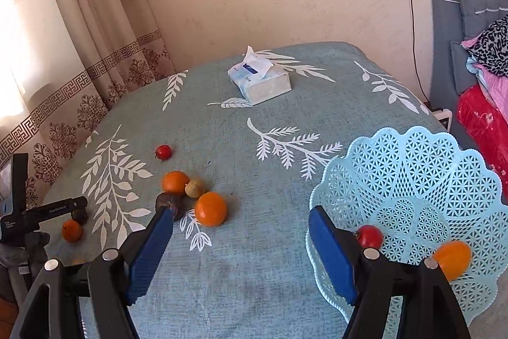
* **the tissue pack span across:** 9 cm
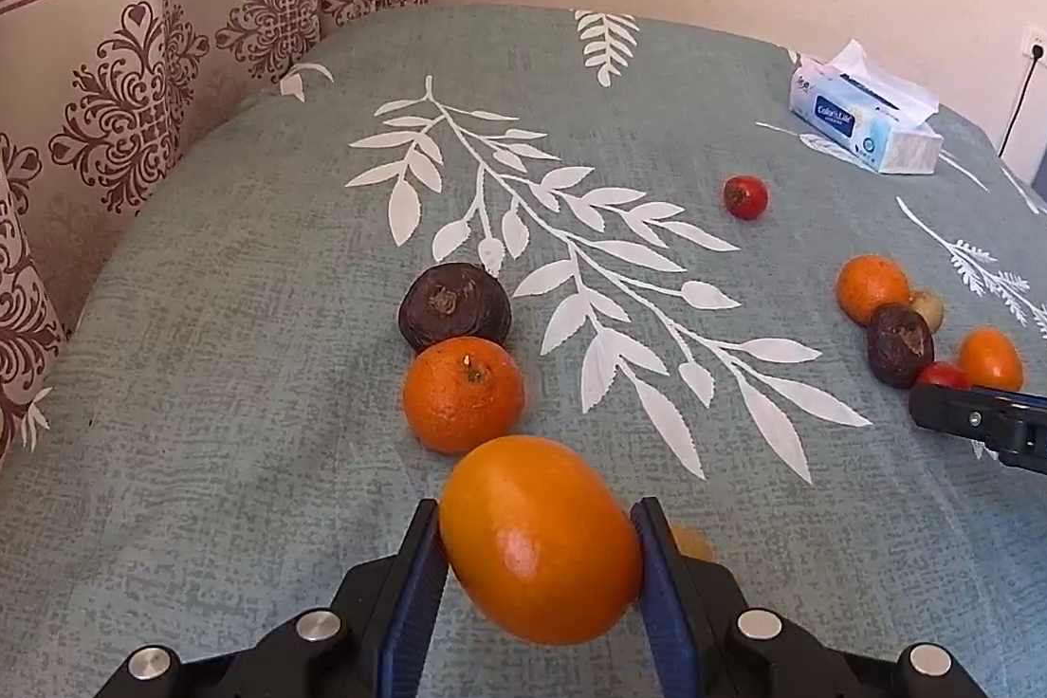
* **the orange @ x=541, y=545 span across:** 3 cm
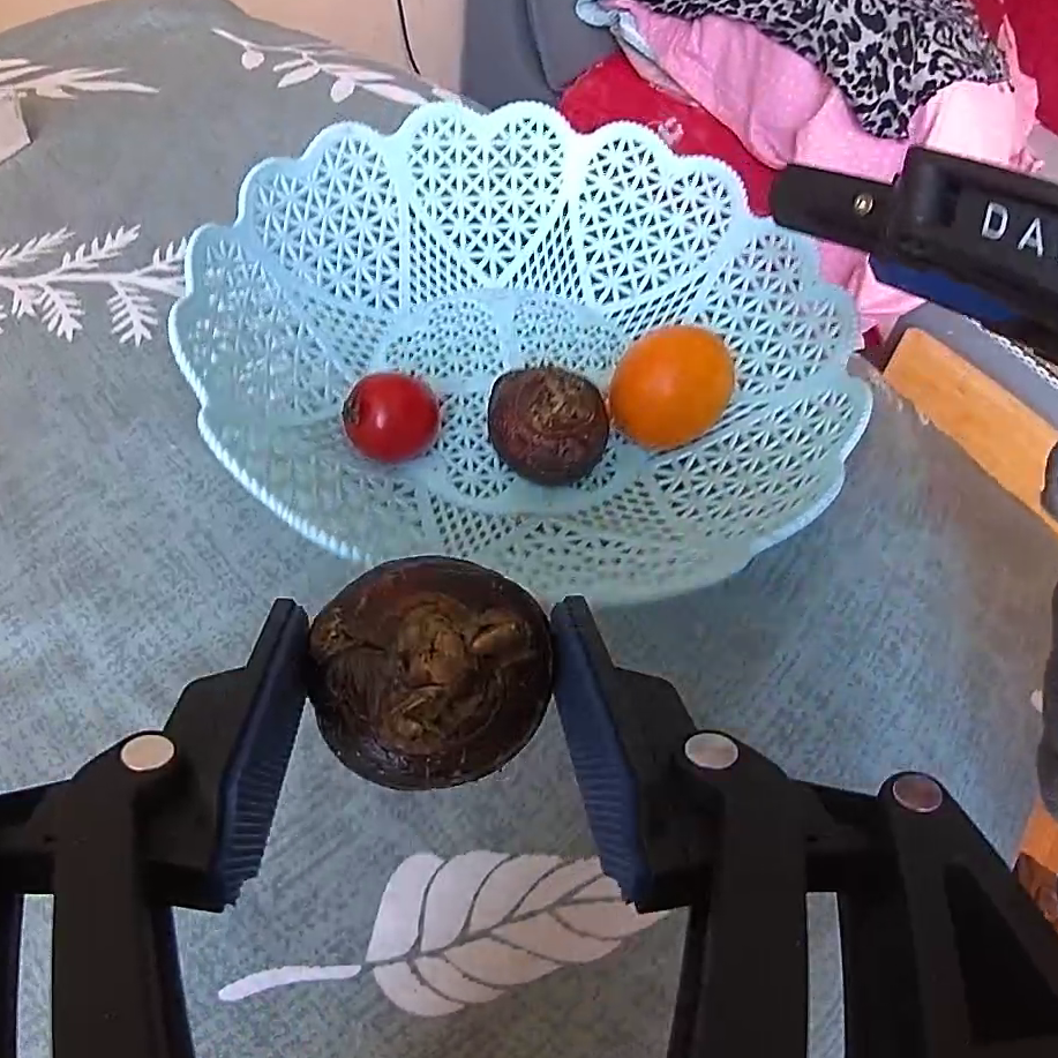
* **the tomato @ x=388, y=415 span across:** 3 cm
